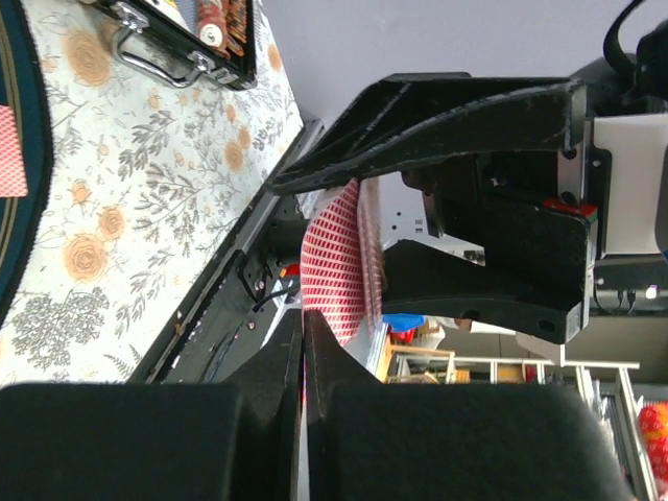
The camera sees the surface at <601, 112> at a depth of 9 inches.
For the surface at <534, 285> versus the surface at <529, 138>, the deeper object is the surface at <534, 285>.
From the camera's viewpoint, the farther of the surface at <646, 360> and the surface at <379, 67> is the surface at <646, 360>.
Between the surface at <515, 143> and the surface at <528, 48>, the greater distance from the camera belongs to the surface at <528, 48>.
